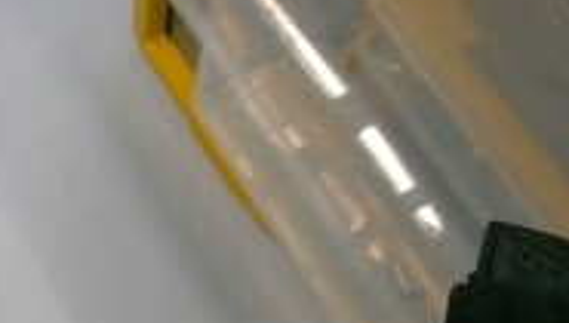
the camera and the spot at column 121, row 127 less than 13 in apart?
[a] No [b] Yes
a
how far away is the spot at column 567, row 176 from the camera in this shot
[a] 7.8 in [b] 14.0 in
a
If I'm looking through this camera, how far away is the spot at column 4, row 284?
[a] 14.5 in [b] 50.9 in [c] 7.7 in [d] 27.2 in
a
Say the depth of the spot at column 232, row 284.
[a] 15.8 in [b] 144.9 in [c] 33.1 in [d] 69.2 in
a
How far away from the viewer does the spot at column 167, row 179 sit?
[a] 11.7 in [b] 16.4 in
b
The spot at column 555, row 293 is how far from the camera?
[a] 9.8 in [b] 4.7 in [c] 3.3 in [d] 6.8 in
c
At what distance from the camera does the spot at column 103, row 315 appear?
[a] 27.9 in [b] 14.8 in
b
